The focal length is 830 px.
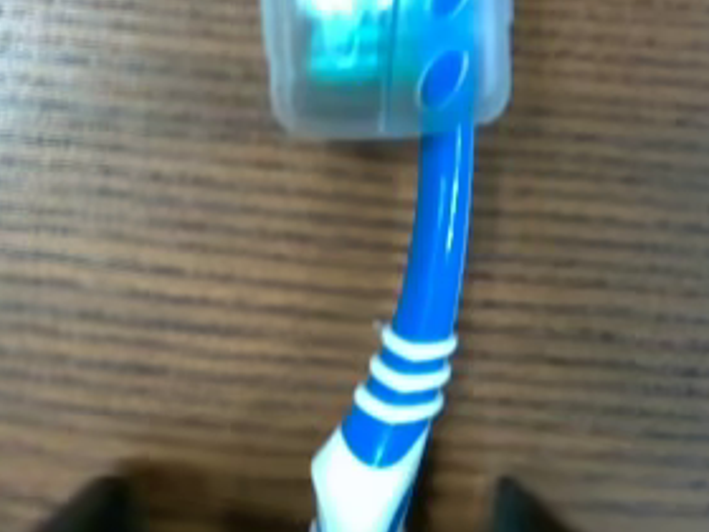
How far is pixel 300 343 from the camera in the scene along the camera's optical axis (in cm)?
10.0

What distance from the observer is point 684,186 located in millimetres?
99

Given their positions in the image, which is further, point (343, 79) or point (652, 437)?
point (652, 437)

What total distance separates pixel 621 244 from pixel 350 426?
0.129 feet

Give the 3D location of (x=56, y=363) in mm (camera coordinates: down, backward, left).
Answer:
(12, -99, 36)

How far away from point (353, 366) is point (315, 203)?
0.02 m

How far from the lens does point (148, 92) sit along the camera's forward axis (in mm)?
94

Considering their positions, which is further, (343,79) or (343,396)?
(343,396)

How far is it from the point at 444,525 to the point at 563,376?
24 millimetres

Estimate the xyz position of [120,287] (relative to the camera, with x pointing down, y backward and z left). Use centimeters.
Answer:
(0.3, -9.8, 2.8)

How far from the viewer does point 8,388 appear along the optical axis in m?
0.10

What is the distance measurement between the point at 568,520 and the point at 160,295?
0.191 feet

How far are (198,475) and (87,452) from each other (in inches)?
0.55

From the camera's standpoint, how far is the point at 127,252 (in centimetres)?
9.7

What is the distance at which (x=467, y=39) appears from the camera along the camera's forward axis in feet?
0.25

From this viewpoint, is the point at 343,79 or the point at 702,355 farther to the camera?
the point at 702,355

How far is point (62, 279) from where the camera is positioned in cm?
9.7

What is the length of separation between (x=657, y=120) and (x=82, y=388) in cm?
7.6

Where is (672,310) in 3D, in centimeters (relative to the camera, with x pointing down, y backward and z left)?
(0.5, -10.2, -3.9)

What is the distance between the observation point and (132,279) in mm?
98

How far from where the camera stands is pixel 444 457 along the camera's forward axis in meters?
0.10
